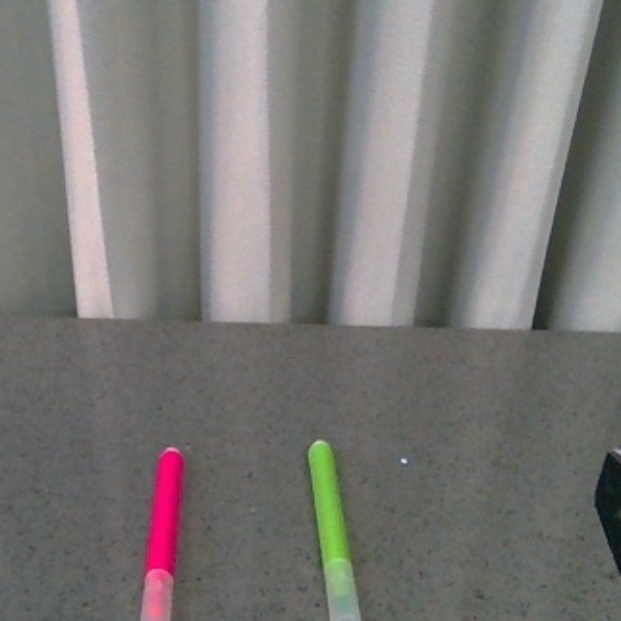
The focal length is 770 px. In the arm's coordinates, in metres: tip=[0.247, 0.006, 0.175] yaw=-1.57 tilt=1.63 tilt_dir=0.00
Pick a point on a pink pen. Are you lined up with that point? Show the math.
Pink pen: pixel (164, 513)
Going straight down, the gripper lands: below the picture
Offset right in the picture ≈ -0.040 m
Offset up in the picture ≈ 0.260 m
Picture right, in the arm's axes = (cos(yaw), sin(yaw)) = (cos(-1.57), sin(-1.57)) = (0.001, -1.000)
Picture up, in the arm's axes = (-sin(yaw), cos(yaw)) = (1.000, 0.001)
Move = offset right × picture right + offset up × picture up = -0.040 × (0.001, -1.000) + 0.260 × (1.000, 0.001) = (0.260, 0.040) m
Target = tip + move = (0.247, 0.006) + (0.260, 0.040) = (0.507, 0.046) m
Length of the move = √(0.260² + 0.040²) = 0.263 m
Lined up (within 0.02 m)? 0.263 ≥ 0.02, so no
